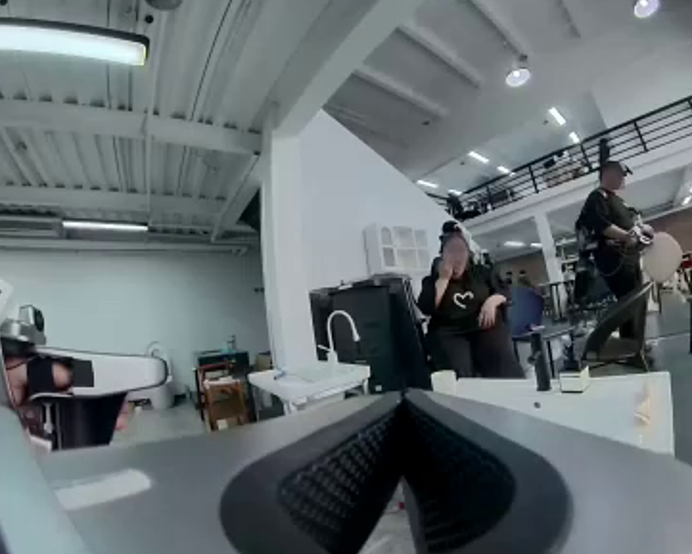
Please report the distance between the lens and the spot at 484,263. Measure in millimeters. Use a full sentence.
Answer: The camera is separated from the spot at 484,263 by 1757 millimeters.
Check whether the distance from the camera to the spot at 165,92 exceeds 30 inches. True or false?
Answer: True.
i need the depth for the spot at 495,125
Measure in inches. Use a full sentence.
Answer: The spot at 495,125 has a depth from the camera of 229.3 inches.
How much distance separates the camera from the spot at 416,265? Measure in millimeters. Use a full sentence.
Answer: The range from the camera to the spot at 416,265 is 3853 millimeters.
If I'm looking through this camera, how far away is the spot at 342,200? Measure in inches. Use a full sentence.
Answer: The spot at 342,200 has a depth from the camera of 142.5 inches.
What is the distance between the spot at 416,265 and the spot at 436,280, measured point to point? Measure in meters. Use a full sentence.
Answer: The spot at 436,280 lies at a distance from the spot at 416,265 of about 2.143 meters.
